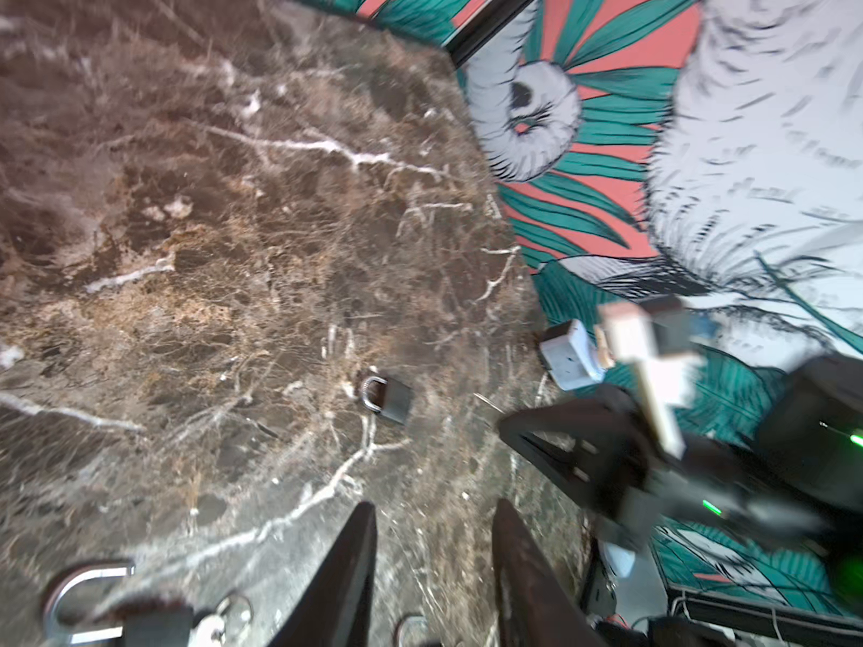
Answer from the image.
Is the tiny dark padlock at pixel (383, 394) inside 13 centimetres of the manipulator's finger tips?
No
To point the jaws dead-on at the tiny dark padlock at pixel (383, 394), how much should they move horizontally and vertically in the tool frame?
3.5 centimetres to the left / 10.8 centimetres down
